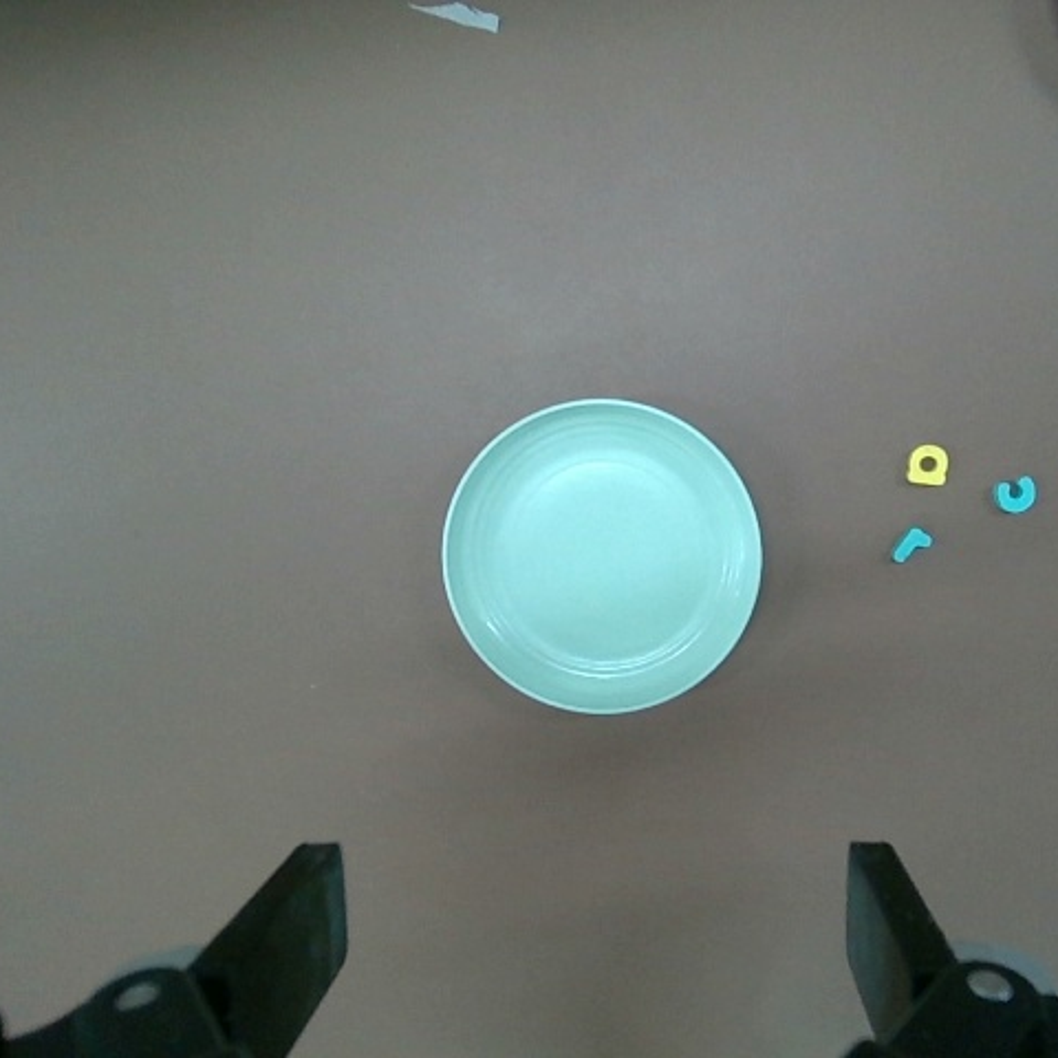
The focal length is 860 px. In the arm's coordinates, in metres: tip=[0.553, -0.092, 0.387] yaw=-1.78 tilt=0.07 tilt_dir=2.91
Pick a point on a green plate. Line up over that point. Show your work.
Green plate: pixel (605, 554)
Where the gripper would land: (638, 539)
Gap right in the picture ~ -0.021 m
Gap up in the picture ~ -0.010 m
Picture right, in the arm's axes = (cos(yaw), sin(yaw)) = (cos(-1.78), sin(-1.78)) = (-0.208, -0.978)
Picture up, in the arm's axes = (-sin(yaw), cos(yaw)) = (0.978, -0.208)
Move = gap right * picture right + gap up * picture up = -0.021 * (-0.208, -0.978) + (-0.010) * (0.978, -0.208) = (-0.005, 0.023) m
Target = tip + move = (0.553, -0.092) + (-0.005, 0.023) = (0.548, -0.069) m
Length of the move = sqrt((-0.005)**2 + 0.023**2) = 0.024 m
Already lined up (within 0.02 m)? 0.024 >= 0.02, so no
